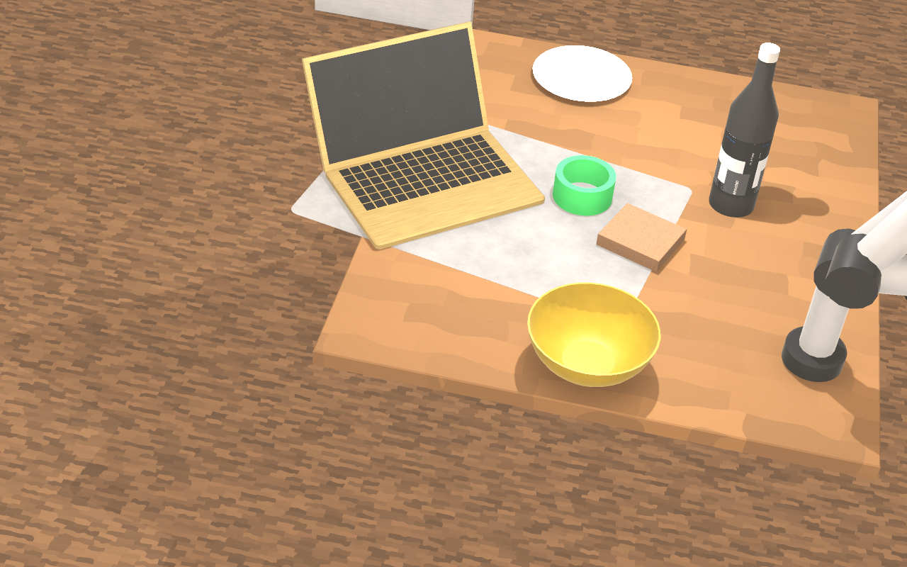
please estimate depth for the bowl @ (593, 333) 6.8 ft
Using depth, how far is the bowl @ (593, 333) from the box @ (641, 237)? 0.7 ft
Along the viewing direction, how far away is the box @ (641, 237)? 7.3 ft
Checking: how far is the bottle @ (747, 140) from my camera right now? 7.3 ft
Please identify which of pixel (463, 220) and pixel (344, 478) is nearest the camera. Pixel (463, 220)
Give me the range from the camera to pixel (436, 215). 7.4 ft
